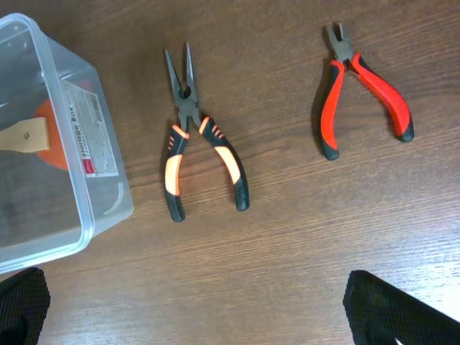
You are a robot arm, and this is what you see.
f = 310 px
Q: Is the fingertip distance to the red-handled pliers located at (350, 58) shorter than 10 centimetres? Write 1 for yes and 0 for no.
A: 0
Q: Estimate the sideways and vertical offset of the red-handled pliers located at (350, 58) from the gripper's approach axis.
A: right: 12.6 centimetres, up: 5.0 centimetres
